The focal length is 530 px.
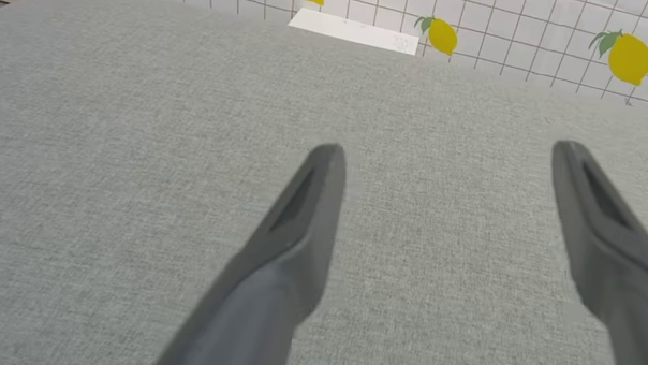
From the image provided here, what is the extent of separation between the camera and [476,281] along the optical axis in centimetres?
24.2

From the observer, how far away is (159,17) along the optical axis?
0.422m

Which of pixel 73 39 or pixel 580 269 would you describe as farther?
pixel 73 39

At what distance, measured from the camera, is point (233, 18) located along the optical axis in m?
0.443

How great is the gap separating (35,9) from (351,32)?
0.555m

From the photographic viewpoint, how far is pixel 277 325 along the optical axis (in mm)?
84

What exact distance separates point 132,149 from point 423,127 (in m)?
0.165

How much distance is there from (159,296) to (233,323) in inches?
6.39

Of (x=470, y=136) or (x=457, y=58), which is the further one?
(x=457, y=58)

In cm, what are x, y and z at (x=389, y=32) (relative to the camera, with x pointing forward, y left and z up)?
(91.6, -11.7, 27.1)

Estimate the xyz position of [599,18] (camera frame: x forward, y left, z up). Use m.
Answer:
(0.801, -0.465, 0.278)

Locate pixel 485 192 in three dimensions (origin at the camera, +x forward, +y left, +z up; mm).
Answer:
(287, -90, -6)

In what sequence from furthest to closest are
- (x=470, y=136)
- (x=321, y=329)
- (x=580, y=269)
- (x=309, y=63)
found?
(x=309, y=63) > (x=470, y=136) > (x=321, y=329) > (x=580, y=269)

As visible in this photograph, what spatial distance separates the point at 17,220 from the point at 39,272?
34 mm

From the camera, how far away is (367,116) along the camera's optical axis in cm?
33.3

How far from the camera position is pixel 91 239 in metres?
0.251

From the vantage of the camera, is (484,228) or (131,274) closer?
(131,274)

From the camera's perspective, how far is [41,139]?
29.9cm

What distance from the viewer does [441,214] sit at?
0.272 metres

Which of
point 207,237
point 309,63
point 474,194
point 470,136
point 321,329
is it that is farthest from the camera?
point 309,63

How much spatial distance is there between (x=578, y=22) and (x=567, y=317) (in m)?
0.750

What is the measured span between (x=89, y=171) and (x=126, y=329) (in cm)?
9.6

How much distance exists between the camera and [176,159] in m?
0.291
